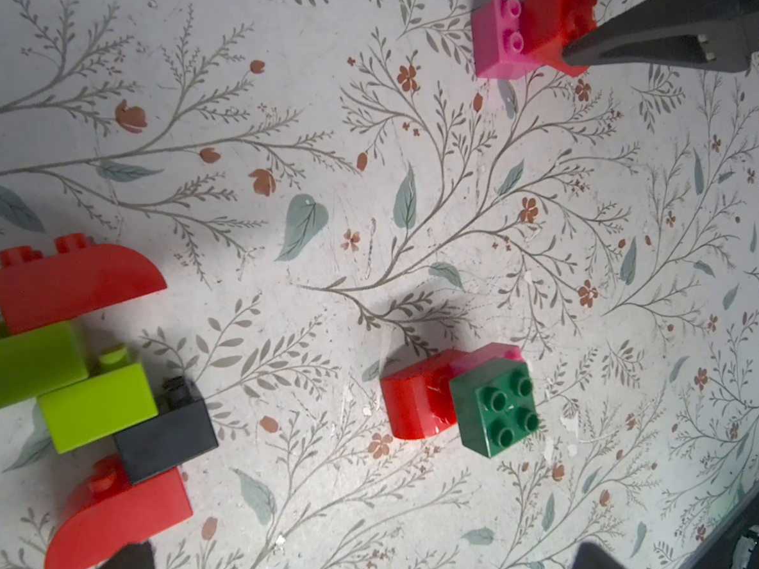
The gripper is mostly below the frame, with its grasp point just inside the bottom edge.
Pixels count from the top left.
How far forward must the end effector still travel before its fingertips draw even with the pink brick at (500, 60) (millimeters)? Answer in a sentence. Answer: Only counting the approach direction, the pink brick at (500, 60) is forward of the fingertip plane by 203 millimeters.
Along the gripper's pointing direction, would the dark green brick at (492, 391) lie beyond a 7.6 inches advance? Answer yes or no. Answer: no
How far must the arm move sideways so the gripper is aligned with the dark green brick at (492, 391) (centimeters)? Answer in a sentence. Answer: The left/right gap between the gripper fingers and the dark green brick at (492, 391) measures 5.9 centimeters to the right.
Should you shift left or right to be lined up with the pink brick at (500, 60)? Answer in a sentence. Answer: Compared with the jaws, the pink brick at (500, 60) is off to the right.
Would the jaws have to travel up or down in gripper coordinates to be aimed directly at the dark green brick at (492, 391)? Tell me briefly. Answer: Shift down.
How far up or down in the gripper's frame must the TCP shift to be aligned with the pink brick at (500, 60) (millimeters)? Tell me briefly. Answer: It's 100 millimeters up in the gripper's frame.
